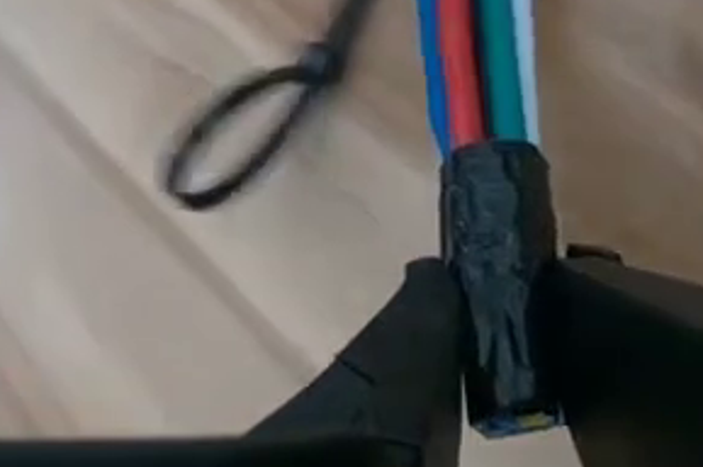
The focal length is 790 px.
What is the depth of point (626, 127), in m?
0.126
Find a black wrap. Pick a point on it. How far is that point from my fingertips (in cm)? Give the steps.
Where the fingertips would meet: at (504, 282), depth ≈ 10.9 cm
Black wrap: at (499, 215), depth ≈ 10.2 cm
Forward = object depth - fingertip depth = 10.2 - 10.9 = -0.7 cm
Right of the fingertips ≈ -0.1 cm
Down from the fingertips ≈ -1.0 cm
Distance = √(forward² + right² + down²) = √((-0.7)² + (-0.1)² + (-1.0)²) = 1.2 cm
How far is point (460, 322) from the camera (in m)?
0.088
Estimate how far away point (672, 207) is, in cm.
12.3
